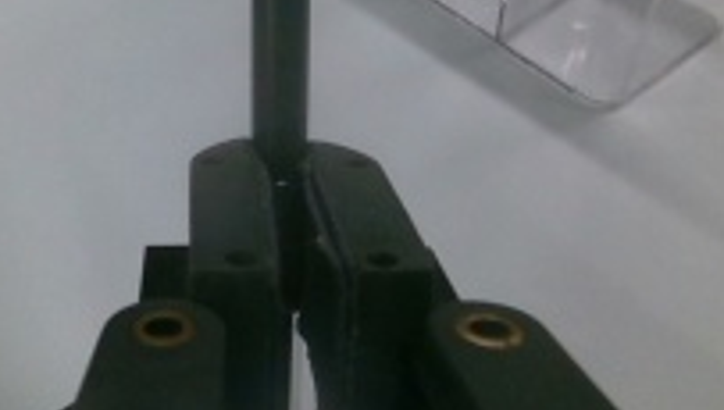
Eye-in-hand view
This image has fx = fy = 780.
Is it the spot at (411,205) or the spot at (101,1) that's closer to the camera? the spot at (411,205)
For this image, determine the depth of the spot at (658,229). roughly 8.8 in
From the camera, how far is the spot at (565,147)? roughly 9.5 in
Next, the distance between the spot at (411,205) and the spot at (180,219). roughly 2.7 in
If I'm looking through this camera, how far away is the spot at (180,219)? roughly 8.9 in
Please estimate how far the spot at (101,1) lies from the spot at (636,98). roughly 7.5 in
Which has the larger distance to the camera, the spot at (636,98) or the spot at (55,319)? the spot at (636,98)
how far away is the spot at (565,147) from the spot at (658,229) roughly 1.3 in
